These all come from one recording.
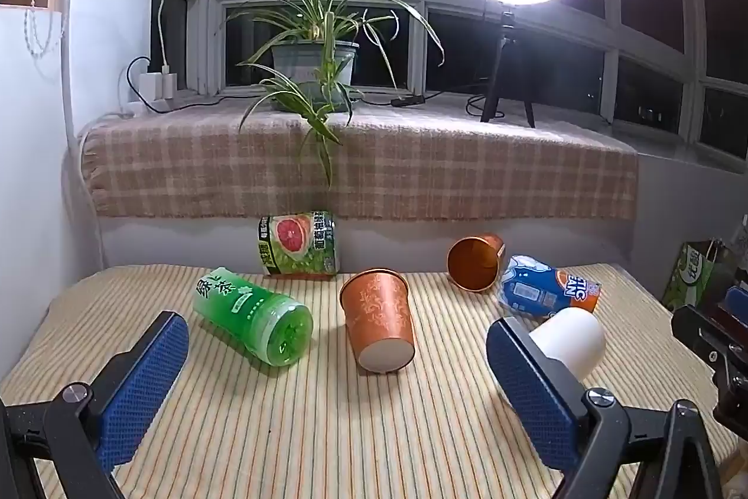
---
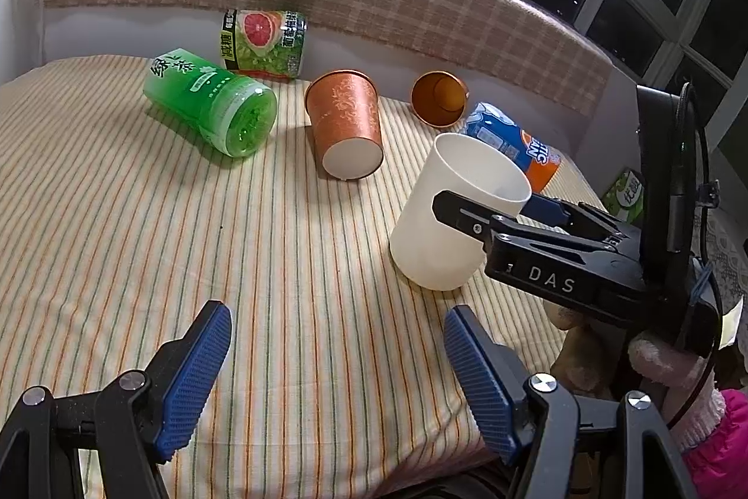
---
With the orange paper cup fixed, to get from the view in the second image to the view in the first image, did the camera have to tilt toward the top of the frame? yes
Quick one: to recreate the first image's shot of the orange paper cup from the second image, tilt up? yes
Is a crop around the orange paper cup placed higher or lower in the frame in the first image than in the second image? lower
